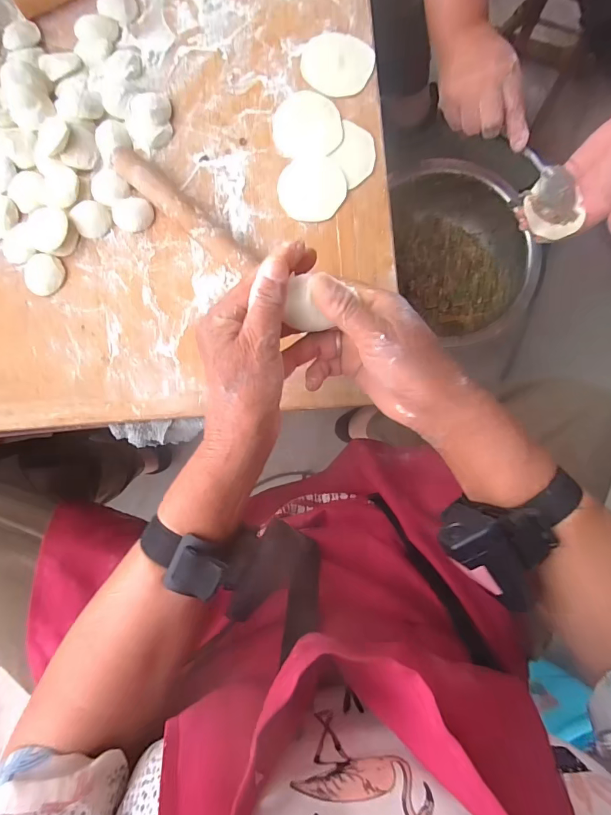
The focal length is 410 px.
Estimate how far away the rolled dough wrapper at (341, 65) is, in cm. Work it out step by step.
Endpoints: (299, 65), (375, 65)
Physical span ≈ 7.9 cm
Apparent span = 375 − 299 = 76 px
Distance from the camera = focal length × physical span / apparent span = 410 × 7.9 / 76 = 42.6 cm
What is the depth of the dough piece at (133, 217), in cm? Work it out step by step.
Endpoints: (111, 215), (155, 215)
Physical span ≈ 4.3 cm
Apparent span = 155 − 111 = 44 px
Distance from the camera = focal length × physical span / apparent span = 410 × 4.3 / 44 = 40.1 cm
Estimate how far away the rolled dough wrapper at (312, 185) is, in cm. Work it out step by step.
Endpoints: (276, 189), (348, 189)
Physical span ≈ 7.3 cm
Apparent span = 348 − 276 = 72 px
Distance from the camera = focal length × physical span / apparent span = 410 × 7.3 / 72 = 41.6 cm
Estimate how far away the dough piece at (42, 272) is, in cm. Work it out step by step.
Endpoints: (44, 253), (44, 297)
Physical span ≈ 4.4 cm
Apparent span = 297 − 253 = 44 px
Distance from the camera = focal length × physical span / apparent span = 410 × 4.4 / 44 = 41.0 cm
